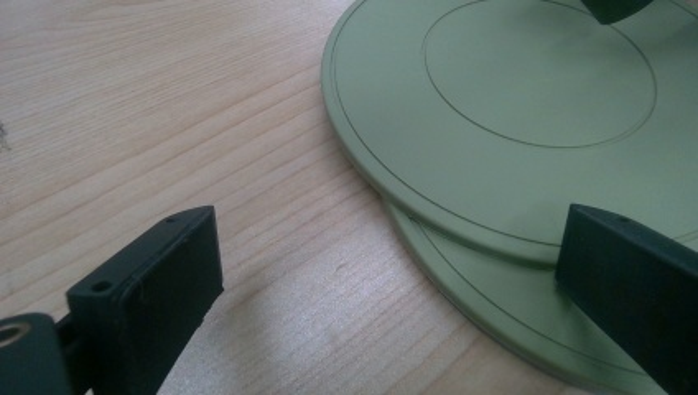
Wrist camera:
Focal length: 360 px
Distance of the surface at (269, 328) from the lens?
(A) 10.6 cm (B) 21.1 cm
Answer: (A)
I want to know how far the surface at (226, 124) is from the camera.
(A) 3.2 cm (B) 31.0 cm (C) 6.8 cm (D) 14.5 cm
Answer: (D)
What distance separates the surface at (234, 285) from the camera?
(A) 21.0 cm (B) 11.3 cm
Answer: (B)
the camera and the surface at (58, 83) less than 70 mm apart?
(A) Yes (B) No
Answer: (B)
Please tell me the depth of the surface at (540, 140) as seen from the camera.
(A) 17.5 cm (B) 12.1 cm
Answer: (B)
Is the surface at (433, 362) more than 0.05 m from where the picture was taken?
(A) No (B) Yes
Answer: (B)
